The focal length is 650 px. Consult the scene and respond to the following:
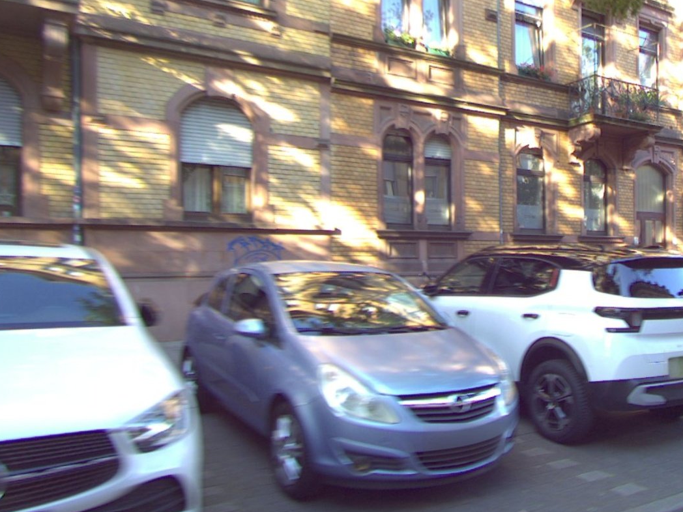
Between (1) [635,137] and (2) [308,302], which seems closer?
(2) [308,302]

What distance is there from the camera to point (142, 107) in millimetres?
10712

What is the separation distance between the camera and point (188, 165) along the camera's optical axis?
1161 cm

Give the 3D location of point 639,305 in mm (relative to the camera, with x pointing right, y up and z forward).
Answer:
(2374, -379, 4870)

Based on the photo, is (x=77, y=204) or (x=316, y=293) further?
(x=77, y=204)

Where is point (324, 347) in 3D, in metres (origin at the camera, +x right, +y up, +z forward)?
(-0.10, -0.58, 4.31)

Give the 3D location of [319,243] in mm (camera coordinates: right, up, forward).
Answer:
(-367, 223, 11872)

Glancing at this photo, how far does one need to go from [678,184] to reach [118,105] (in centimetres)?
1391

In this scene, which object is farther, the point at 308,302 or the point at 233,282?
the point at 308,302

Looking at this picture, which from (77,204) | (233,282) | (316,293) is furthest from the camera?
(77,204)

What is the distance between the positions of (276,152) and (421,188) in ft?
9.93

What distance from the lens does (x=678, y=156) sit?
54.5 feet

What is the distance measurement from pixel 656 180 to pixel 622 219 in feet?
8.19

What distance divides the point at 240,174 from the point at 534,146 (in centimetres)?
687

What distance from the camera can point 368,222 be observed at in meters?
12.4

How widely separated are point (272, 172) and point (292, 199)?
0.55 metres

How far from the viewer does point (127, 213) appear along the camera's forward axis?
10561mm

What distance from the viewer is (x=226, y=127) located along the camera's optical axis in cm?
1146

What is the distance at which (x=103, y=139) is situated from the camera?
10.5 m

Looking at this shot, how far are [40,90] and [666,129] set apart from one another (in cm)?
1437

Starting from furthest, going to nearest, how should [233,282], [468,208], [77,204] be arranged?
[468,208]
[77,204]
[233,282]

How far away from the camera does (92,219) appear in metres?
10.2

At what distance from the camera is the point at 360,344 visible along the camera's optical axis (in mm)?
4364
